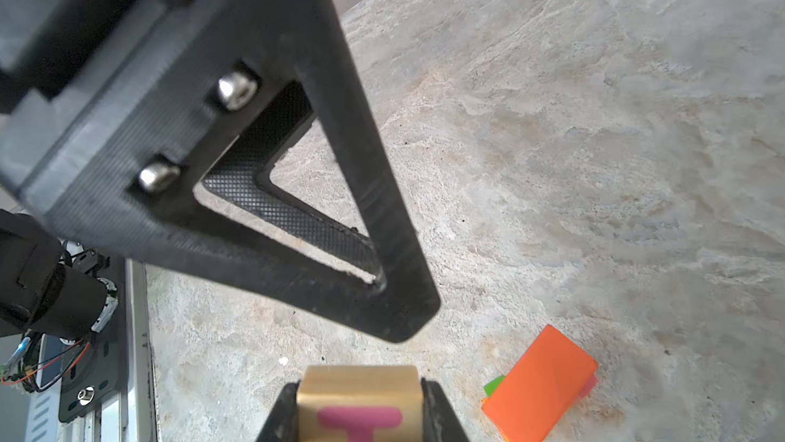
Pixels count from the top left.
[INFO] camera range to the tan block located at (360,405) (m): 0.08
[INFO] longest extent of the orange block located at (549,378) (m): 0.06
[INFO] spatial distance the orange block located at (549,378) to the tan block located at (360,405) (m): 0.16
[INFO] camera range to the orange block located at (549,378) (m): 0.19
